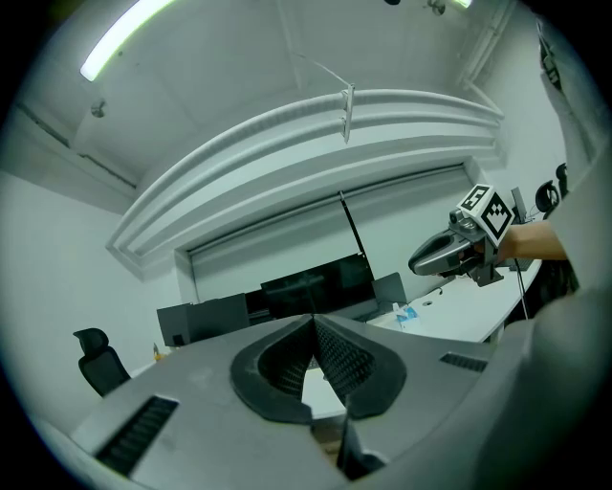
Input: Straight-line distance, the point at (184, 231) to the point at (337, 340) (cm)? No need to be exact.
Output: 177 cm
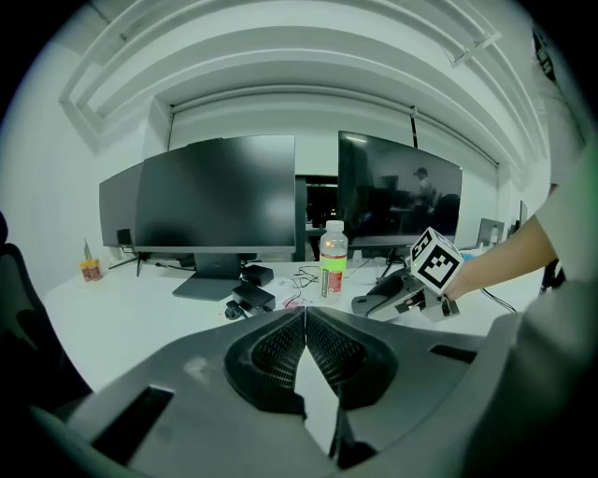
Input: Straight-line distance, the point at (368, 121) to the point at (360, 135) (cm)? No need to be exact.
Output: 62 cm
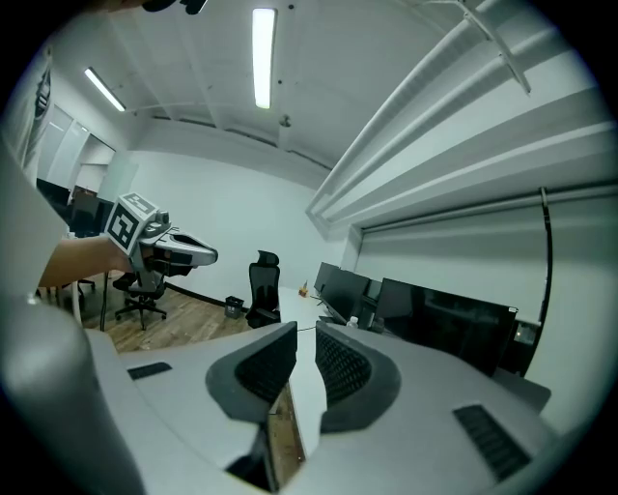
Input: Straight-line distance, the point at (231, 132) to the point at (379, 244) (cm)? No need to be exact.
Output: 319 cm
